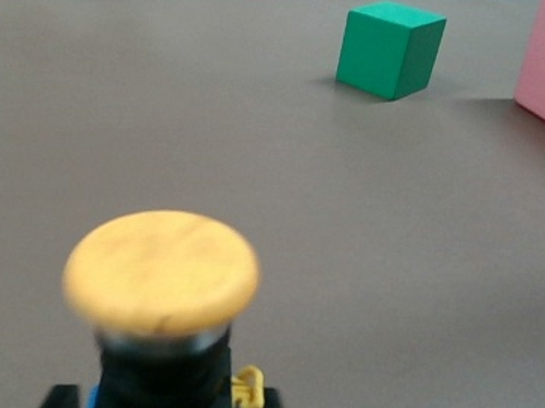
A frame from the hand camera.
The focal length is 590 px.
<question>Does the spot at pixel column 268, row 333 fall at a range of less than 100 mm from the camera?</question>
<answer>no</answer>
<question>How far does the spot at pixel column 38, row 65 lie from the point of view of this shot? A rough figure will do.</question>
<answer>about 393 mm</answer>
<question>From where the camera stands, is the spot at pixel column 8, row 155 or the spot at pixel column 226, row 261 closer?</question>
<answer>the spot at pixel column 226, row 261</answer>
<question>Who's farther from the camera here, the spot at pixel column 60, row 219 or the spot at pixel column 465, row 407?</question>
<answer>the spot at pixel column 60, row 219</answer>
